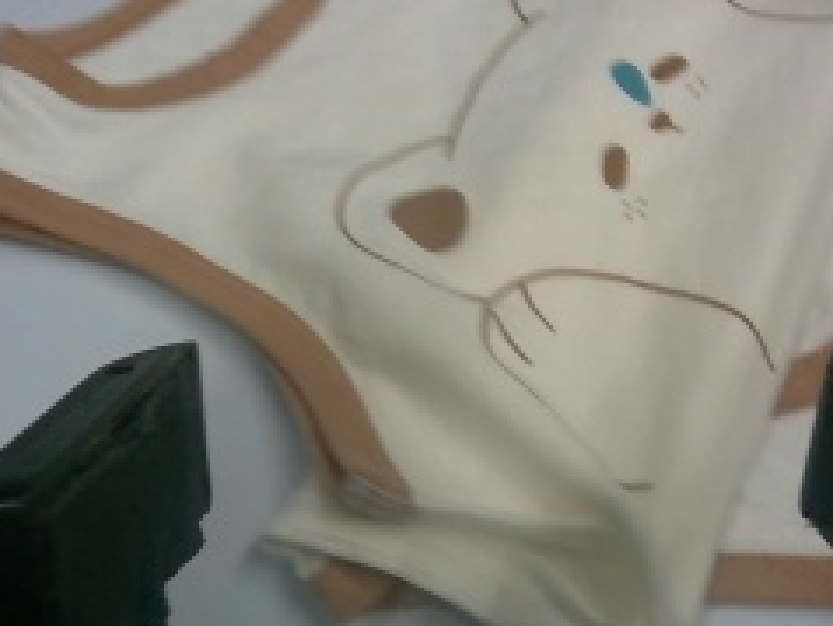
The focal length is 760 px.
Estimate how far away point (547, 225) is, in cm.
19.9
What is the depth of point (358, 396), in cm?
16.4
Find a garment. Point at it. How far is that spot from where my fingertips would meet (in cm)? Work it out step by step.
Where the fingertips would meet: pixel (502, 414), depth ≈ 11.4 cm
Garment: pixel (467, 159), depth ≈ 20.8 cm
Ahead = object depth - fingertip depth = 20.8 - 11.4 = 9.4 cm
Right of the fingertips ≈ -0.2 cm
Down from the fingertips ≈ -6.4 cm
Distance = √(ahead² + right² + down²) = √(9.4² + (-0.2)² + (-6.4)²) = 11.4 cm
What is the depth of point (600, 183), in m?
0.205
